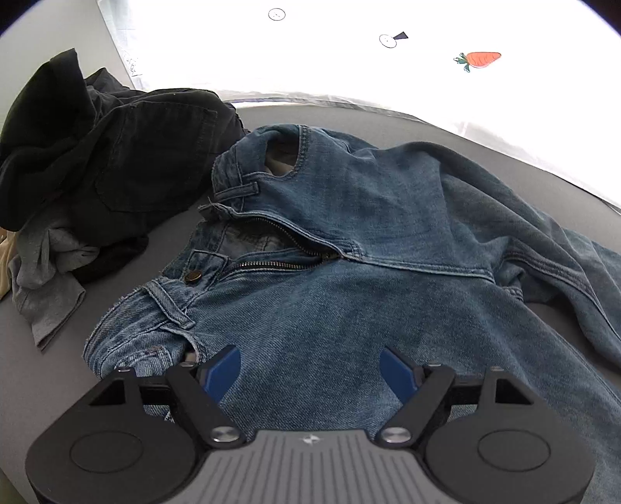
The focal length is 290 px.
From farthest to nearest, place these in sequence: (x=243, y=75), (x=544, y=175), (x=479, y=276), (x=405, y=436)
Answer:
(x=243, y=75)
(x=544, y=175)
(x=479, y=276)
(x=405, y=436)

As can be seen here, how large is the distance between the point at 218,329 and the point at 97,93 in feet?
0.776

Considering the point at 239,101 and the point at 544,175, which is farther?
the point at 239,101

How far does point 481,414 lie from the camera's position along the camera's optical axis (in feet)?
0.197

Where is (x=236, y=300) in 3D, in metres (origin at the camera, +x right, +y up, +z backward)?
(-0.057, -0.015, -0.218)

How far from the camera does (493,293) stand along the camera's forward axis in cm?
19.2

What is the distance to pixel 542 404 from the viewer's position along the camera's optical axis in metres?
0.058

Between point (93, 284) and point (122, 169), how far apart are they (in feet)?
0.419

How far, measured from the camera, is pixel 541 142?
32.3 centimetres

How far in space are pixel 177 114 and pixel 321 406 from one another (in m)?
0.298

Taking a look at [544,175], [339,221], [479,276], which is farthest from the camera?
[544,175]

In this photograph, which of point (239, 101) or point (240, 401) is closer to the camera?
point (240, 401)

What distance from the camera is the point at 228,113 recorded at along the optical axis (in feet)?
0.997

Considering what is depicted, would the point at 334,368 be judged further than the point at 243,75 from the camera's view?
No

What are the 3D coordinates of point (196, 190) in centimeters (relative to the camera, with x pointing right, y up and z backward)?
(-12.9, 10.3, -29.9)

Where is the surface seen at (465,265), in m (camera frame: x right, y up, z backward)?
(0.128, 0.013, -0.214)

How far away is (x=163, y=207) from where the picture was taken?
11.14 inches

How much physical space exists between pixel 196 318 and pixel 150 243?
0.135 meters

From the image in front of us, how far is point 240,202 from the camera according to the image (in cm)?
27.2

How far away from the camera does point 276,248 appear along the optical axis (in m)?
0.253

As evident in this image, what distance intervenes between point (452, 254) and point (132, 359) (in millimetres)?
257

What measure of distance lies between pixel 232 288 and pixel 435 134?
0.404 m

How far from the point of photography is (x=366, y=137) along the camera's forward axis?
385 mm
